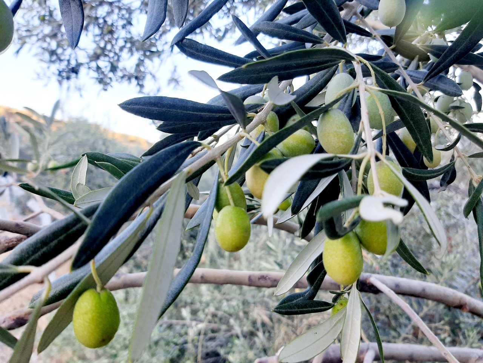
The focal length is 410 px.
1. the green olive located at (335, 132), width
roughly 2 cm
2. Estimate the actual length of the narrow lanceolate leaf located at (90, 282).
roughly 7 cm
3. In this image, which is closer: the dark green leaf located at (287, 65) or the small immature olive located at (96, 318)?
the small immature olive
4. What's the distance from my viewpoint to the green olive located at (335, 132)?
roughly 17 cm
5. Along whichever side is longest, how long is the dark green leaf located at (287, 65)?
roughly 6 cm
6. Can you tell how far the narrow lanceolate leaf located at (90, 282) is from the camera?
roughly 15 cm
